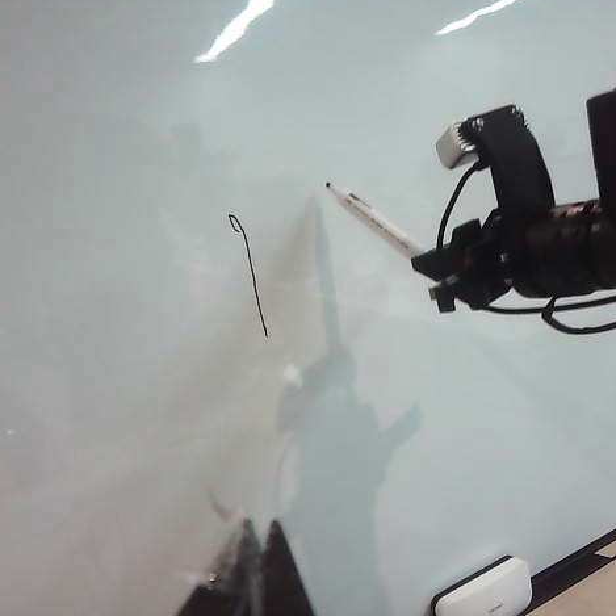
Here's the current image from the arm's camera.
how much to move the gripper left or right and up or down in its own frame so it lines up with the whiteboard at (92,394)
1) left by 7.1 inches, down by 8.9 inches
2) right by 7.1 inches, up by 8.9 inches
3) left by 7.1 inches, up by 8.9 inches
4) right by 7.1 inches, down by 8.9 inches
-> 1) left by 7.1 inches, down by 8.9 inches
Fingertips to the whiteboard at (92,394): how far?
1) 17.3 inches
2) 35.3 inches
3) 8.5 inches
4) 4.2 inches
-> 1) 17.3 inches
